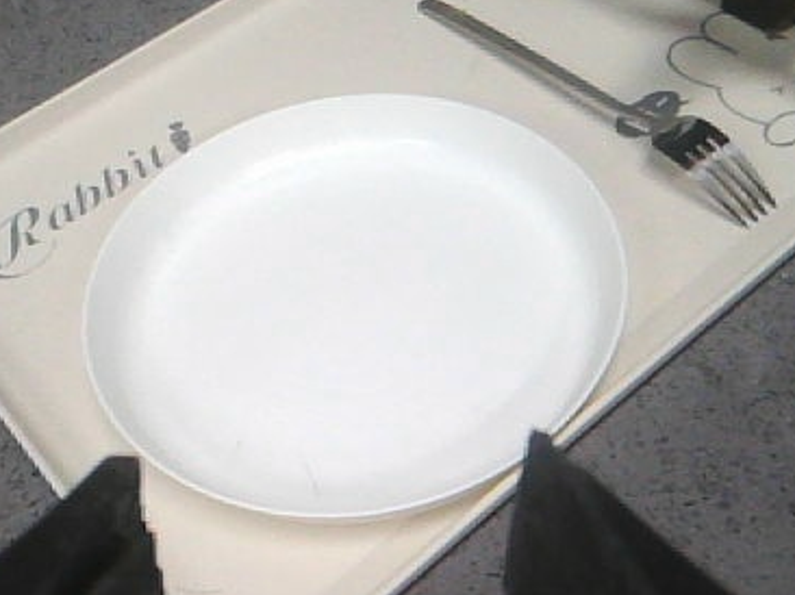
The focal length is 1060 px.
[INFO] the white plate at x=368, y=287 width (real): 182 millimeters
